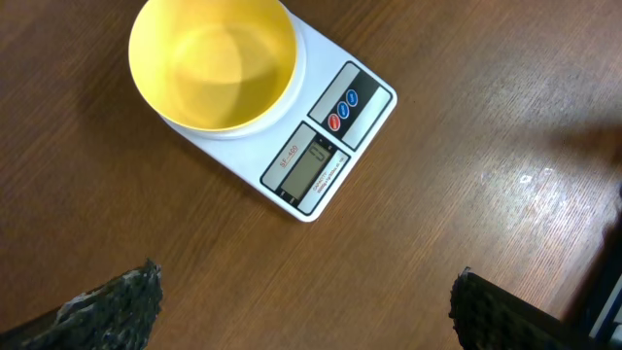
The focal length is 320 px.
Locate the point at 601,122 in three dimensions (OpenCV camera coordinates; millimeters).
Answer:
(304, -55, 328)

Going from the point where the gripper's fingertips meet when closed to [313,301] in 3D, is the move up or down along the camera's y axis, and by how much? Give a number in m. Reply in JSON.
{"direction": "down", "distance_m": 0.082}

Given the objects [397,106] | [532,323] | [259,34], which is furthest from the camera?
[397,106]

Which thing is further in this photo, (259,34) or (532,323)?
(259,34)

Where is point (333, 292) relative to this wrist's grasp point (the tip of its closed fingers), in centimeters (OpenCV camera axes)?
(2.2, 7.4, 19.6)

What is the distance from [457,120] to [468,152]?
34 millimetres

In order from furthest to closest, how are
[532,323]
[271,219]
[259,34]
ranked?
1. [271,219]
2. [259,34]
3. [532,323]

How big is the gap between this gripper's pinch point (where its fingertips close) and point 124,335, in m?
0.05

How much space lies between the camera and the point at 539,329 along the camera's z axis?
6.5 cm

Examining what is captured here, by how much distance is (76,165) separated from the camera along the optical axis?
0.29m

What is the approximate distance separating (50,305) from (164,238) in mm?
112

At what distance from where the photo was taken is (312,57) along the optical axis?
0.29 meters

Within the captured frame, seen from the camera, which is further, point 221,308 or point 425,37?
point 425,37

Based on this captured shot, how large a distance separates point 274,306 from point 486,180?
23.9cm

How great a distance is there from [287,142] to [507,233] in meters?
0.23

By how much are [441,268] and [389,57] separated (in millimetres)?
215

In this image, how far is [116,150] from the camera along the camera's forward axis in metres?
0.29

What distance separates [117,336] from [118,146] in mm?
266

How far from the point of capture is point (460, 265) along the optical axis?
301 mm

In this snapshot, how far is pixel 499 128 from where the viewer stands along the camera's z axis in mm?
320

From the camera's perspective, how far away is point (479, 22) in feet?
1.09

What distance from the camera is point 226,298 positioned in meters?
0.28

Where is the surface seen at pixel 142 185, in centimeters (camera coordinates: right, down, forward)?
(-15.8, 0.9, 29.3)

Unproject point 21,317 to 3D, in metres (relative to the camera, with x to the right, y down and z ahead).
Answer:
(-0.252, 0.124, 0.273)

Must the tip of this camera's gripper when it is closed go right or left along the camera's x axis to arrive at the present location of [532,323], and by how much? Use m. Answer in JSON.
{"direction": "right", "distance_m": 0.048}

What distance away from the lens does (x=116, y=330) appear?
0.246ft

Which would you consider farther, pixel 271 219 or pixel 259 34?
pixel 271 219
